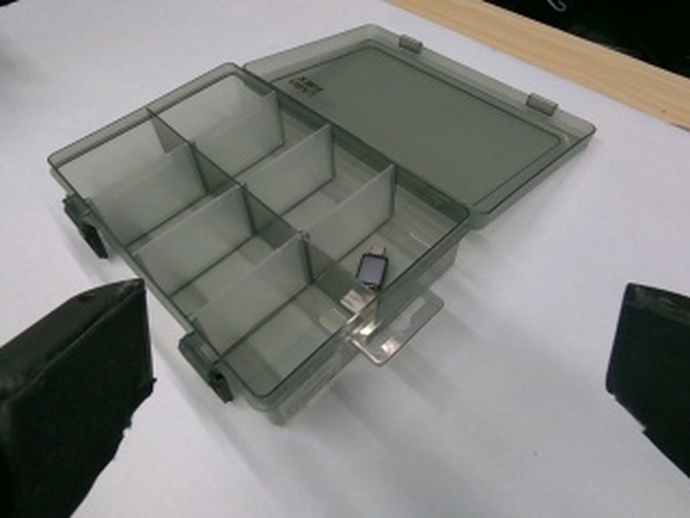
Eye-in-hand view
In this photo, of pixel x=632, y=61 and pixel x=563, y=424, the more distant one is pixel x=632, y=61.
Along the camera's viewing axis, pixel x=412, y=184 is 24 centimeters out.
Taking depth into account, pixel x=412, y=184 and pixel x=632, y=61 are 28 centimeters apart.
Looking through the camera, pixel x=622, y=283 is about 25 centimeters away.
For pixel x=123, y=65 versus pixel x=578, y=406, closer to the camera is pixel x=578, y=406.
